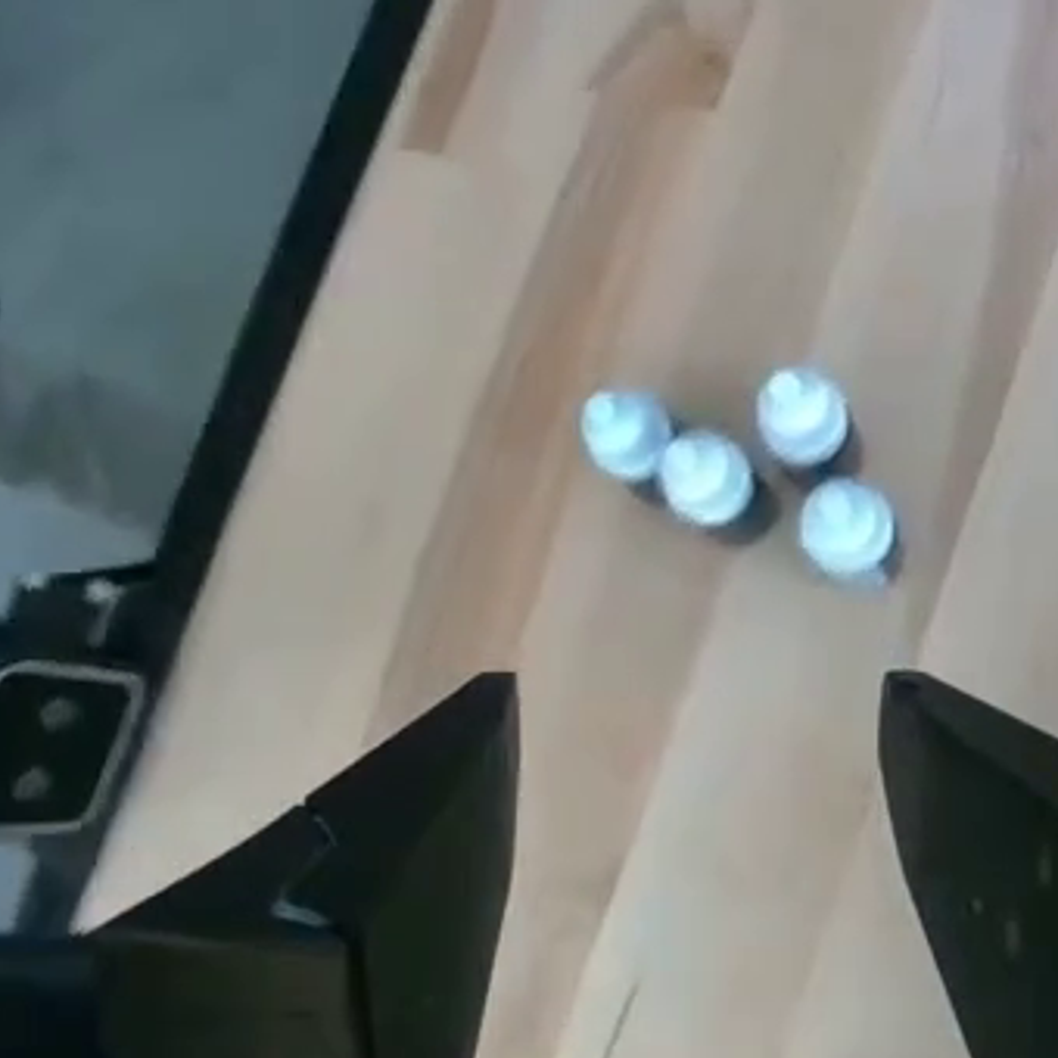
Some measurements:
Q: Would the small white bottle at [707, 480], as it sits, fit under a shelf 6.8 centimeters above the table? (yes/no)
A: yes
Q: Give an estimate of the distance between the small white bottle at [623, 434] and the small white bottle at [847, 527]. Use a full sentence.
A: The distance of the small white bottle at [623, 434] from the small white bottle at [847, 527] is about 4.8 centimeters.
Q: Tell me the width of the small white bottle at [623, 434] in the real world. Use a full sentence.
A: To fit around the small white bottle at [623, 434], the fingers should spread 1.7 centimeters.
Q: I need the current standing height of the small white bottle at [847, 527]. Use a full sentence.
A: As it sits, the small white bottle at [847, 527] is 3.6 centimeters tall.
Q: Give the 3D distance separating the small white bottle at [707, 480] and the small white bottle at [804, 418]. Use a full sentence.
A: Between the small white bottle at [707, 480] and the small white bottle at [804, 418], the distance is 2.2 centimeters.
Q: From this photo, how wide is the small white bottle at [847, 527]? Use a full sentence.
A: In reality, the small white bottle at [847, 527] is 1.9 centimeters wide.
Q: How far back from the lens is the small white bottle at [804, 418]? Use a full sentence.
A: The small white bottle at [804, 418] sits 19.3 centimeters from the camera.
